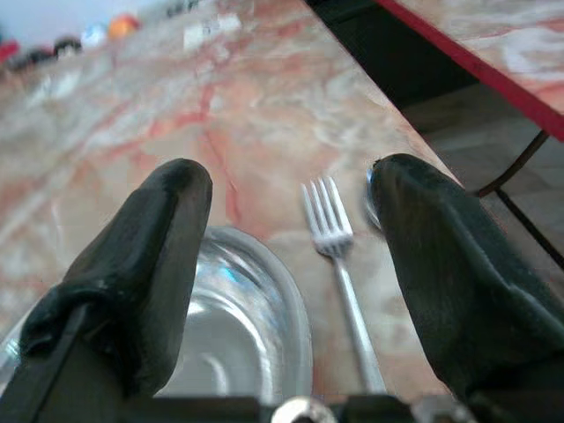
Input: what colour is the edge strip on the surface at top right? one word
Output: Red
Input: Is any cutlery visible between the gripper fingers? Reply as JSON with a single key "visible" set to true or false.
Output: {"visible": true}
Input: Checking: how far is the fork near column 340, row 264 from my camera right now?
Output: approx. 199 mm
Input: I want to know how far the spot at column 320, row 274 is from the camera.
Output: approx. 199 mm
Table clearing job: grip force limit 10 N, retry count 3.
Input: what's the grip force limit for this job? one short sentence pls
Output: The grip force limit is 10 N.
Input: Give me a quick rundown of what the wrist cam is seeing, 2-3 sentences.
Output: Two dark gripper fingers are over a marble-patterned surface, with a shiny round metal dish at the lower left and a metal fork to its right. Part of another round shiny item shows behind the right finger. Some small blurry objects sit at the far end, and another surface with the same kind of pattern is at the top right.
